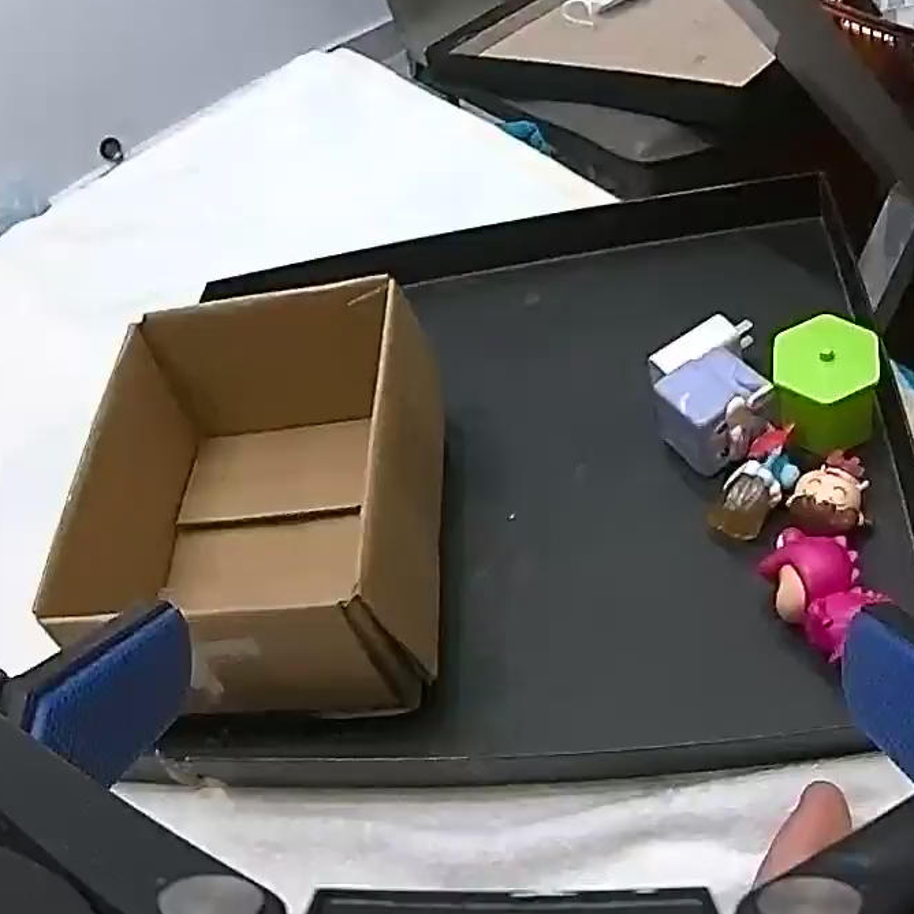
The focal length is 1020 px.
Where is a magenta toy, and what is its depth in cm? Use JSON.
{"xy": [813, 574], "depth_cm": 39.5}
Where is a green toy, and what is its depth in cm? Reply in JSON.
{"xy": [821, 358], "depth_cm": 45.2}
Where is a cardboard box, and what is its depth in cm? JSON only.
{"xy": [260, 476], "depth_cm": 53.0}
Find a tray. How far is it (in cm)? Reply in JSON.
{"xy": [608, 635], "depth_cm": 42.9}
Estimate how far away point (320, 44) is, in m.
1.87
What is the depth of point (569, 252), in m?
0.61
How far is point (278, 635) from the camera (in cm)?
36.5
